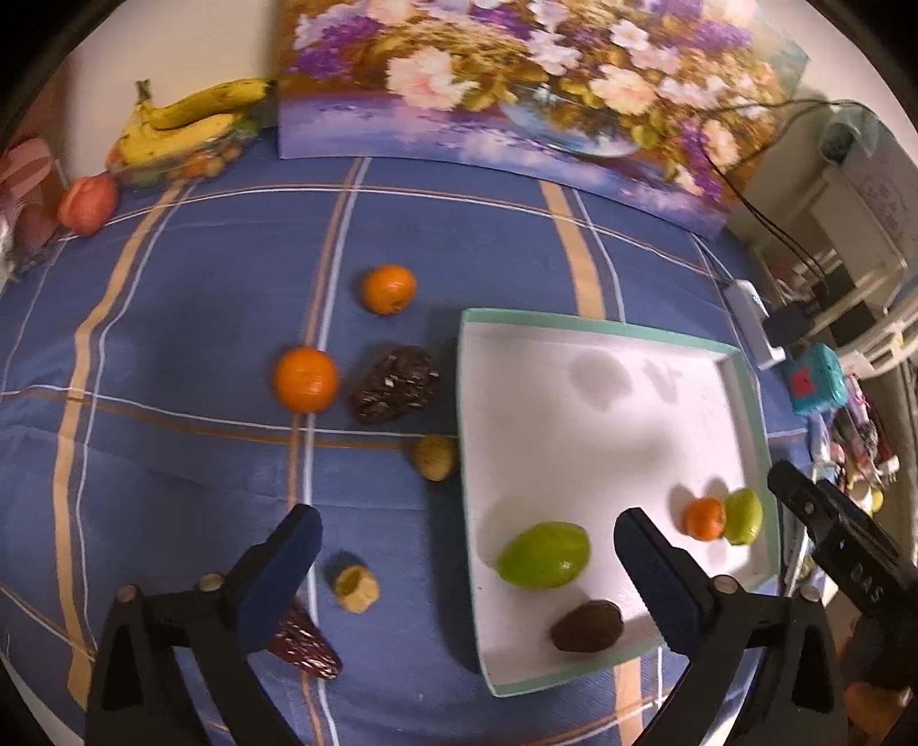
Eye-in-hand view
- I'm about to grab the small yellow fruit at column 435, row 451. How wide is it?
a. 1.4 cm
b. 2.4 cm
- b
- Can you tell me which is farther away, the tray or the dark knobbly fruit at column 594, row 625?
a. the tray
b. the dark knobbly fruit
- a
